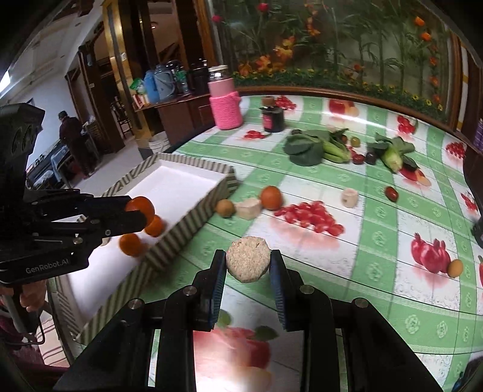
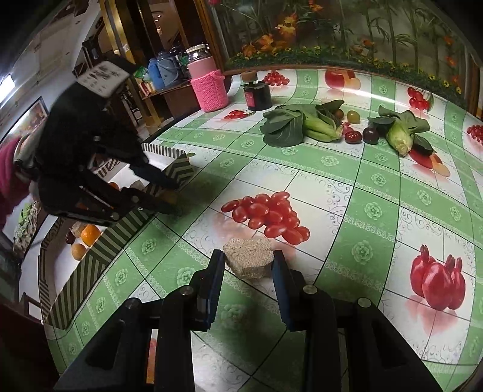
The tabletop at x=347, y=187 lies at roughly one hundred eighty millimetres from the camera.
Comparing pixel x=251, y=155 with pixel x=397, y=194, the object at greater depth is pixel x=251, y=155.
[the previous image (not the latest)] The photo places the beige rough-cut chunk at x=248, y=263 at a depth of one hundred seven millimetres.
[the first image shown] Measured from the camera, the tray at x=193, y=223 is two hundred twenty-eight millimetres away.
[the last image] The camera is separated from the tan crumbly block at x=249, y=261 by one hundred six millimetres.
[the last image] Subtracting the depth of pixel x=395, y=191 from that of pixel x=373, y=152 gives forty-nine millimetres.
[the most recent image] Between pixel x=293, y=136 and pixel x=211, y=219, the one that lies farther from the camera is pixel x=293, y=136.
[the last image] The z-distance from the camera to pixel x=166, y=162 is two hundred seventy-eight millimetres.
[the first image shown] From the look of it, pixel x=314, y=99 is four hundred forty-eight millimetres from the camera.
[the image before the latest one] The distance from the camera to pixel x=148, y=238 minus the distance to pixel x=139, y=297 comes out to sixty-four millimetres.
